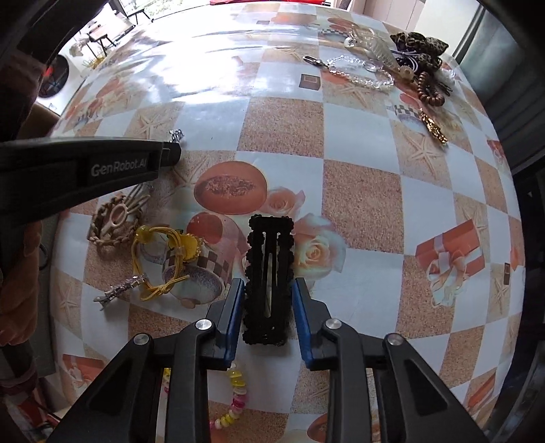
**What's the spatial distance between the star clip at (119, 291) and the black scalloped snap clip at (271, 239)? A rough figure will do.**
Approx. 12 centimetres.

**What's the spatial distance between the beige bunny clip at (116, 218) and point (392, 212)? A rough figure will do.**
Approx. 22 centimetres.

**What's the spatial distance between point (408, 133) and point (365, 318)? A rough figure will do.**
Approx. 17 centimetres.

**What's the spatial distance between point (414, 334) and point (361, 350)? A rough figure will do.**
Approx. 11 centimetres.

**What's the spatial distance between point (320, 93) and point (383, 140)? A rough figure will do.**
Approx. 7 centimetres.

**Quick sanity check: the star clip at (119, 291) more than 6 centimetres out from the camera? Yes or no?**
Yes.

